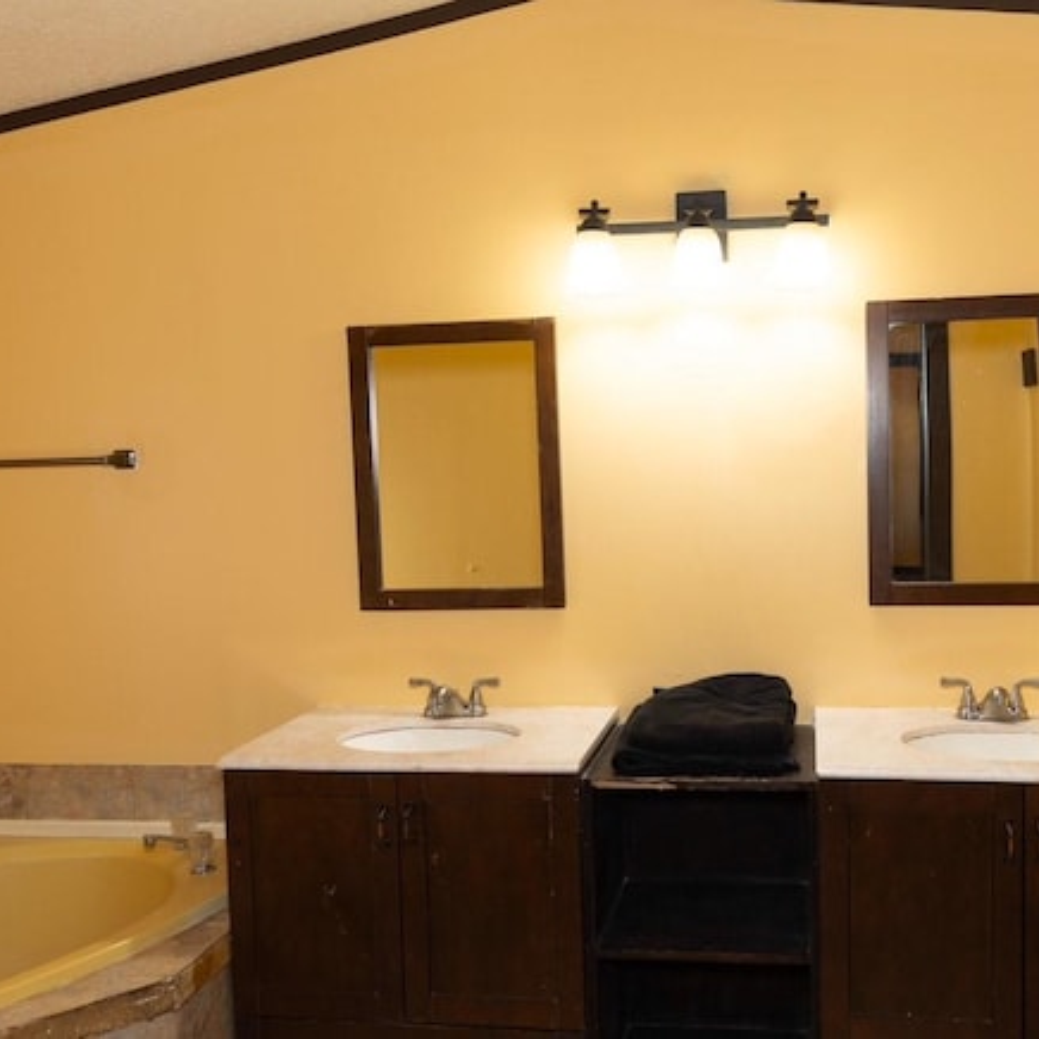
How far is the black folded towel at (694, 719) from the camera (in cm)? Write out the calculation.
Edge pixels: (621, 727), (796, 727)
True size ≈ 34.4 cm
Apparent size = 796 - 621 = 175 px
Focal length ≈ 1180 px
Distance = focal length * true size / apparent size = 1180 * 34.4 / 175 = 232.0 cm
